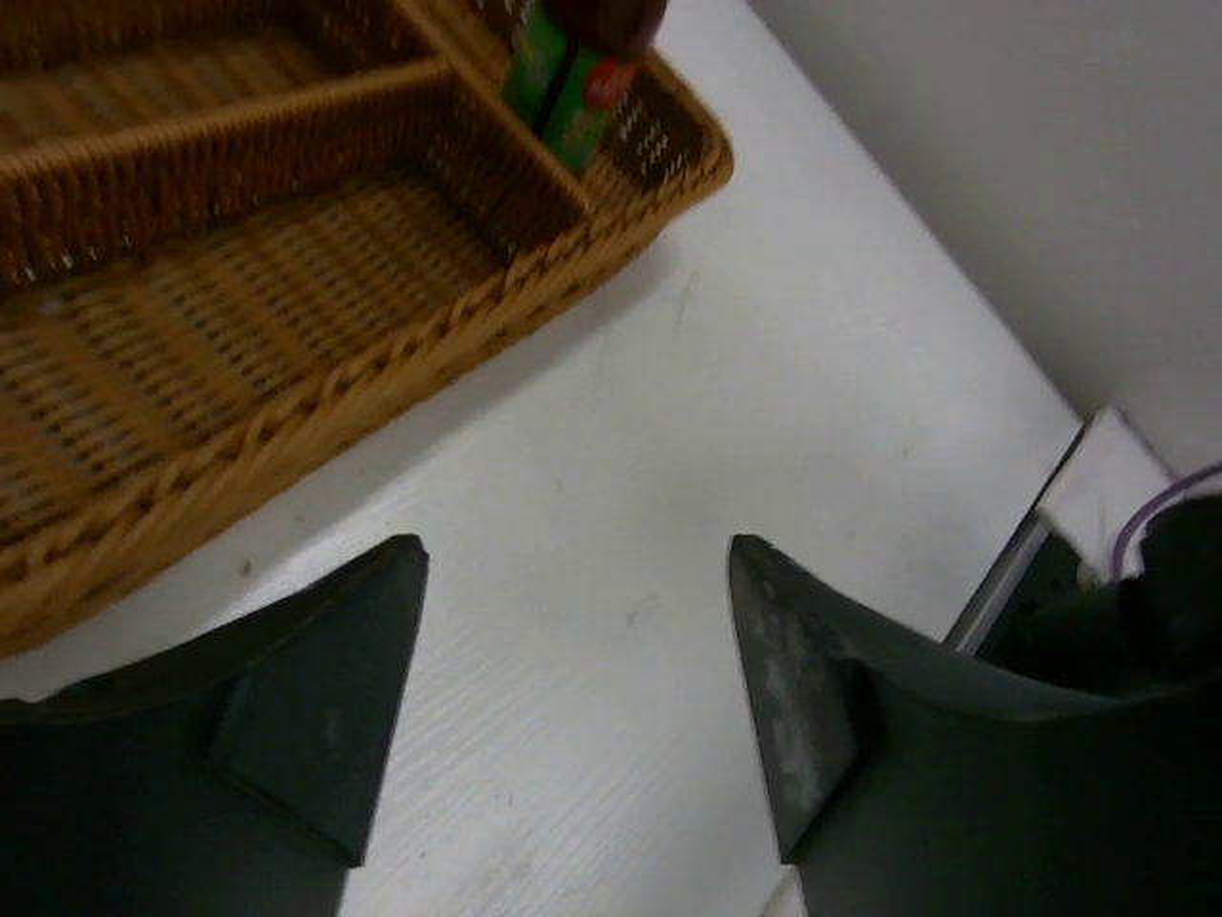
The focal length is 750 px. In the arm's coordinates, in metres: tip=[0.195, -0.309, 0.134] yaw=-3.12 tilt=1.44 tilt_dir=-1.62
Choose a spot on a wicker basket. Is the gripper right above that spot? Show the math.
Wicker basket: pixel (281, 214)
Going straight down, the gripper lands at: (401, 693)
Offset right in the image ≈ -0.076 m
Offset up in the image ≈ 0.175 m
Image right, in the arm's axes = (cos(yaw), sin(yaw)) = (cos(-3.12), sin(-3.12)) = (-1.000, -0.022)
Image up, in the arm's axes = (-sin(yaw), cos(yaw)) = (0.022, -1.000)
Move = offset right · image right + offset up · image up = -0.076 · (-1.000, -0.022) + 0.175 · (0.022, -1.000) = (0.080, -0.173) m
New position = tip + move = (0.195, -0.309) + (0.080, -0.173) = (0.275, -0.482) m
Length of the move = √(0.080² + (-0.173)²) = 0.191 m
Lined up (within 0.02 m)? 0.191 ≥ 0.02, so no
